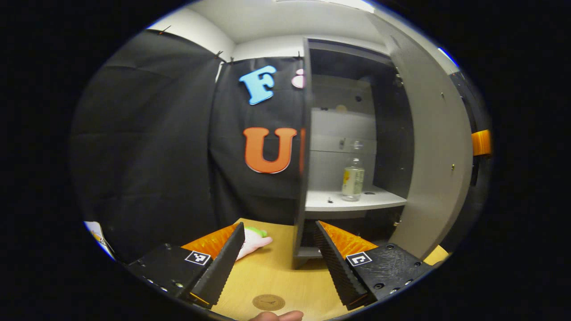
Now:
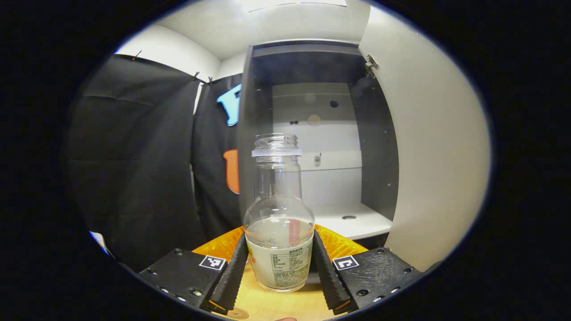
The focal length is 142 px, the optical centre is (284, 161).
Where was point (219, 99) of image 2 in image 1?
[242, 78]
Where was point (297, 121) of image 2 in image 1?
[327, 108]
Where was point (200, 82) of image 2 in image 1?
[221, 61]
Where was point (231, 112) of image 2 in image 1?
[254, 91]
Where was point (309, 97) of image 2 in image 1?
[339, 90]
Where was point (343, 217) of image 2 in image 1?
[365, 193]
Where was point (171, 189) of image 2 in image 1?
[184, 165]
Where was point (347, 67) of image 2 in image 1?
[375, 68]
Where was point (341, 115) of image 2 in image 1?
[363, 109]
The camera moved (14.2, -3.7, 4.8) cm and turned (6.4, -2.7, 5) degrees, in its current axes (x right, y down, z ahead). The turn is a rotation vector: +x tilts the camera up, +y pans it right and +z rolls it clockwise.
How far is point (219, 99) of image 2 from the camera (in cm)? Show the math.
Match in image 1: (242, 78)
Lens distortion: too large to triangulate
Depth: about 81.8 cm
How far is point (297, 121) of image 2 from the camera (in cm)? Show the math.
Match in image 1: (327, 108)
Lens distortion: too large to triangulate
Depth: about 52.2 cm
